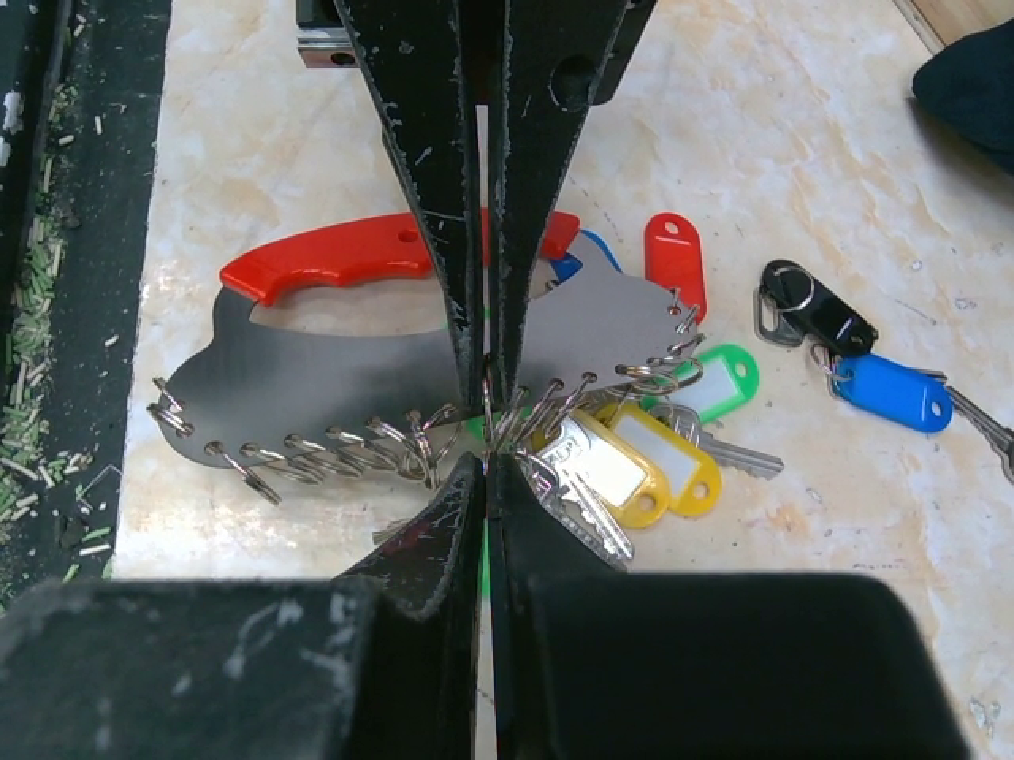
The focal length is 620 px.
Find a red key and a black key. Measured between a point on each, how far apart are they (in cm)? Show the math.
Red key: pixel (674, 254), depth ≈ 22.6 cm
Black key: pixel (816, 309), depth ≈ 22.9 cm
Difference across the image ≈ 5.8 cm
Depth difference = 22.9 - 22.6 = 0.3 cm
Total distance = sqrt(difference across the image^2 + depth difference^2) = sqrt(5.8^2 + 0.3^2) = 5.8 cm
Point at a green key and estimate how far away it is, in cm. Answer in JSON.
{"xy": [476, 425], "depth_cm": 16.4}
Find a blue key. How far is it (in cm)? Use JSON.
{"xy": [888, 393], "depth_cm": 22.7}
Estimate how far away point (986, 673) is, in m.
0.21
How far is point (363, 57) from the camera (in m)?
0.10
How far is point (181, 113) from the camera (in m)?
0.21
